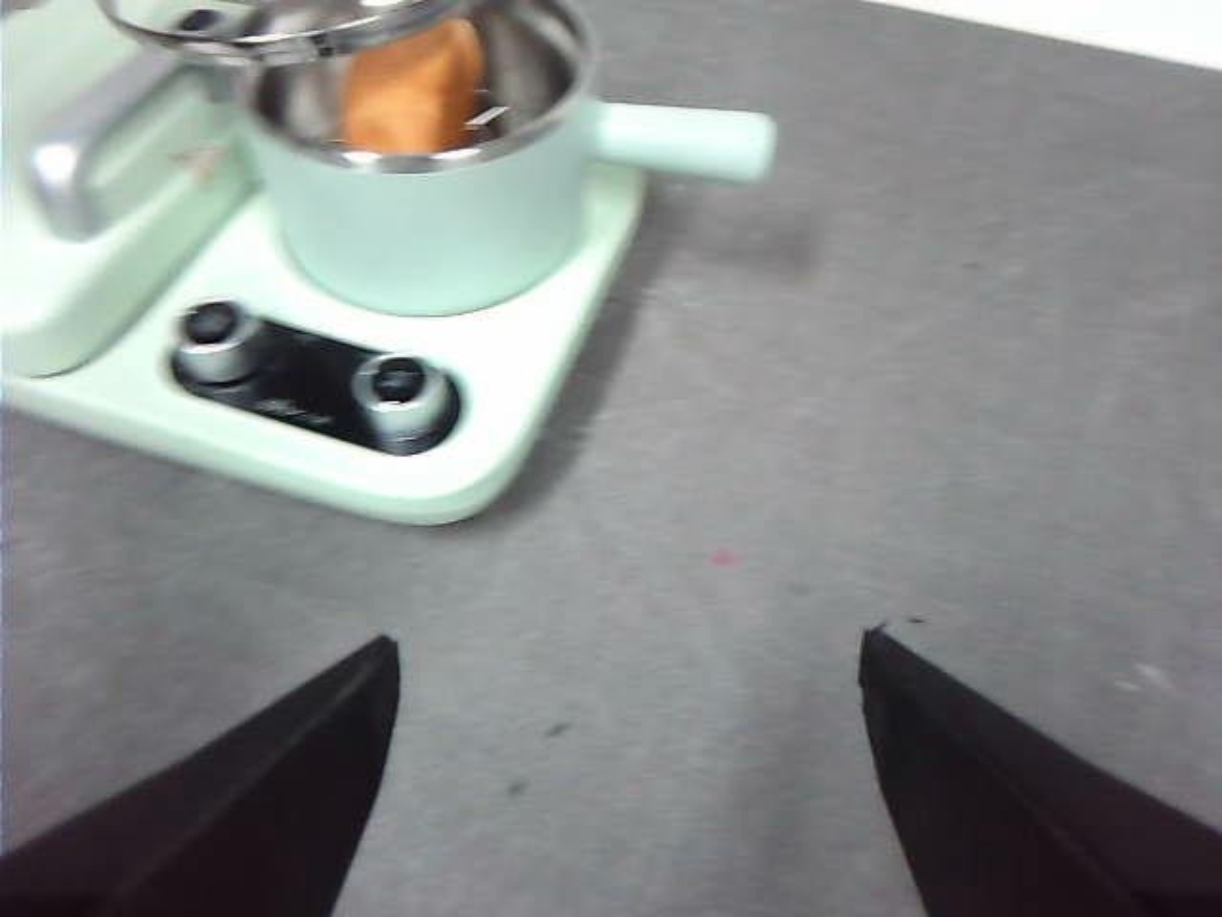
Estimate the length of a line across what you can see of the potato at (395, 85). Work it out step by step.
Physical size ≈ 6.2 cm
Opposite edges: (340, 85), (480, 85)
Apparent size = 480 - 340 = 140 px
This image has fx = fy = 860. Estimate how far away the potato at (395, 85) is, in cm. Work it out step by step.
Distance = focal length × physical size / apparent size = 860 × 6.2 / 140 = 38.1 cm
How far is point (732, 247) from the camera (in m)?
0.521
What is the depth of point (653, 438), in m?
0.435
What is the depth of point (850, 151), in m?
0.581
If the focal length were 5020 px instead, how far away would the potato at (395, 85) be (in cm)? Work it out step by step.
Distance = focal length × physical size / apparent size = 5020 × 6.2 / 140 = 222.3 cm
